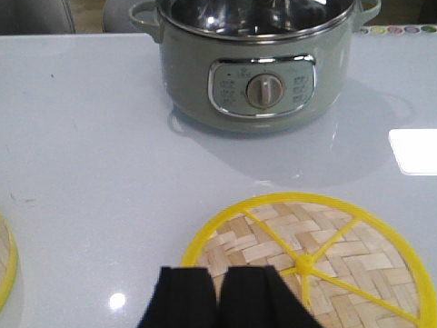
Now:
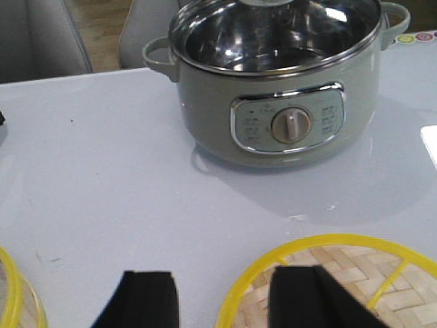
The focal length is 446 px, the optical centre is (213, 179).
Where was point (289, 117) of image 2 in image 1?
[263, 83]
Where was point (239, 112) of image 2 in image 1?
[217, 74]
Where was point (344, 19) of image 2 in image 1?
[321, 1]
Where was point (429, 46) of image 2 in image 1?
[398, 39]
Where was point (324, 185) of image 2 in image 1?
[291, 153]
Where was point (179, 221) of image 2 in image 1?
[152, 174]
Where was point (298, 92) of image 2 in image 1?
[273, 59]
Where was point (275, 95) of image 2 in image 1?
[252, 61]
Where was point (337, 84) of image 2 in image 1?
[309, 56]
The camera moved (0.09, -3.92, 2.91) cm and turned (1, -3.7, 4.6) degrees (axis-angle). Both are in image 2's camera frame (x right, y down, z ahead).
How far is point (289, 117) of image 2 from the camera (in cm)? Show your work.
Match in image 1: (263, 83)
Lens distortion: small
With the camera's turn undone = (263, 83) rotated by (-1, 3.7, -4.6) degrees = (285, 85)
Shift in y = 85 − 117 = -32 px
Pixels from centre = 85 − 179 = -94 px
Depth = (focal length × move down − pixels from centre × move ahead) / shift = (446 × (-3.92) − (-94) × 2.91) / (-32) = (-1748.32 − (-273.54)) / (-32) = -1474.78 / (-32) = 46.1 cm
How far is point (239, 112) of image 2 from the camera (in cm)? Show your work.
Match in image 1: (217, 74)
Lens distortion: small
With the camera's turn undone = (217, 74) rotated by (-1, 3.7, -4.6) degrees = (238, 81)
Shift in y = 81 − 112 = -31 px
Pixels from centre = 81 − 179 = -98 px
Depth = (focal length × move down − pixels from centre × move ahead) / shift = (446 × (-3.92) − (-98) × 2.91) / (-31) = (-1748.32 − (-285.18)) / (-31) = -1463.14 / (-31) = 47.2 cm
